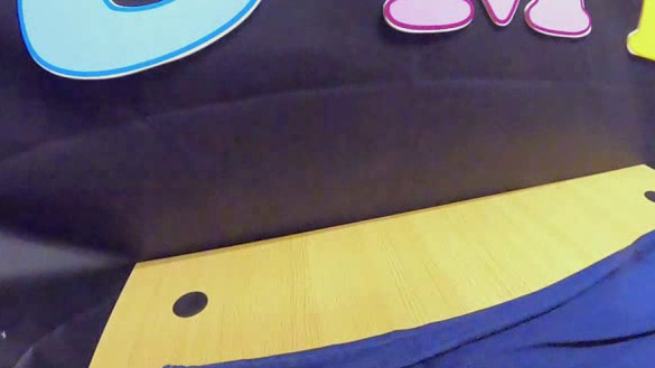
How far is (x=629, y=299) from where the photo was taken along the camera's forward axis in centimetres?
28.2

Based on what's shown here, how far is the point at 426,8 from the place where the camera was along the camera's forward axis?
35.3 centimetres

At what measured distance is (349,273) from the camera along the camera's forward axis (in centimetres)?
45.0

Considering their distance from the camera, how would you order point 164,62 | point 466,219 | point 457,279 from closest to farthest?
point 164,62 < point 457,279 < point 466,219

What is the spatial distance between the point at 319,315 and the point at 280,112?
27.0 cm

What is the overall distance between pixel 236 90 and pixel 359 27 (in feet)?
0.508

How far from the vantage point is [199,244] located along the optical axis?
507 millimetres

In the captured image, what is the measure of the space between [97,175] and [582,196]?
746mm

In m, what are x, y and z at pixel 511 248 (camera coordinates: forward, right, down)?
(0.430, 0.247, 0.095)

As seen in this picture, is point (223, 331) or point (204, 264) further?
point (204, 264)

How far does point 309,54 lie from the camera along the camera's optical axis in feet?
1.214

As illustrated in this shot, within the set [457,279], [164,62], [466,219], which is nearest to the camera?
[164,62]

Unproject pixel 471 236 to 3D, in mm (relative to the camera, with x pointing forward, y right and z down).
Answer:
(470, 203, 82)

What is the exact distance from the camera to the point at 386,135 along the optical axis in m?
0.446

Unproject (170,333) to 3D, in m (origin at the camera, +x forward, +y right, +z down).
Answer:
(0.386, -0.204, 0.208)

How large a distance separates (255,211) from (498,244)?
0.340 meters

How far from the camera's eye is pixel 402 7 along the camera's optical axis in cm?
35.1

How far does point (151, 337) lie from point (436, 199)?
46.5 centimetres

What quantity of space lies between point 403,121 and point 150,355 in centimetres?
45.6

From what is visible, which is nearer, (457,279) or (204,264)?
(457,279)

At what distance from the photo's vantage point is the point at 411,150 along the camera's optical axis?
46.5 centimetres

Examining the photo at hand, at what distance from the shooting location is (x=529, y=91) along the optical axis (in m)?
0.429
